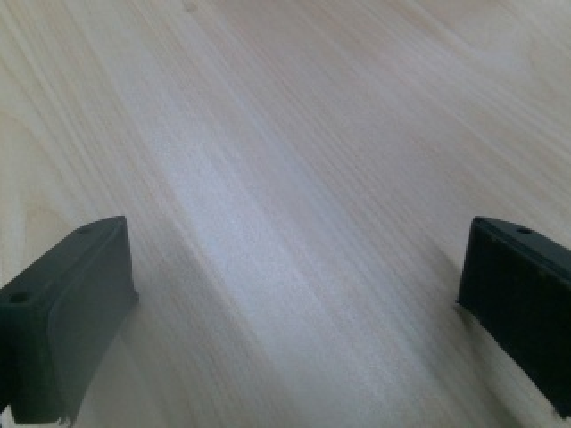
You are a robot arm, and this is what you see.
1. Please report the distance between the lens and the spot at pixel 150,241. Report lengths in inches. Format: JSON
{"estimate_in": 4.2}
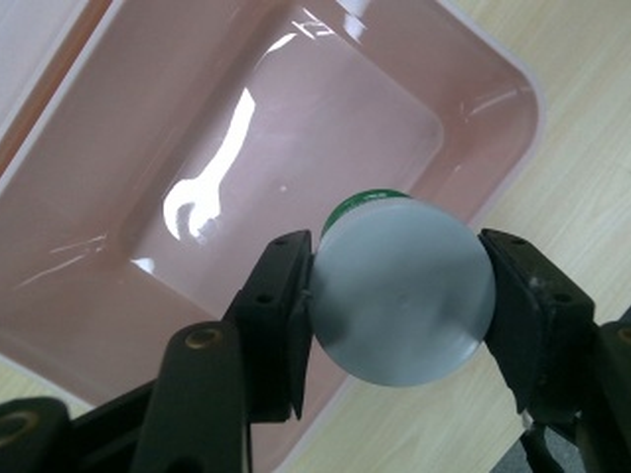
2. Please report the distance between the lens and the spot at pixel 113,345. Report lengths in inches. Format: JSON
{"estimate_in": 9.1}
